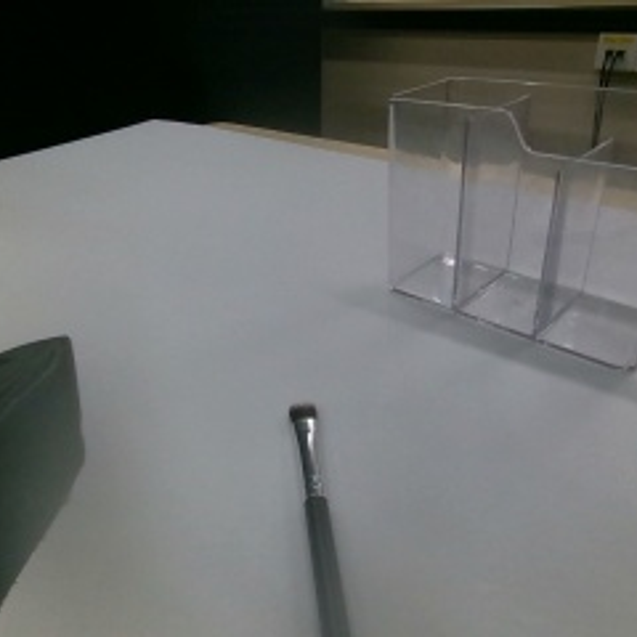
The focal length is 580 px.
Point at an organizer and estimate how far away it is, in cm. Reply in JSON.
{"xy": [553, 176], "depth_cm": 22.3}
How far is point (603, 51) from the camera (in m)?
1.284
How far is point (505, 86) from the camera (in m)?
0.278
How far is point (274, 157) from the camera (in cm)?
55.0
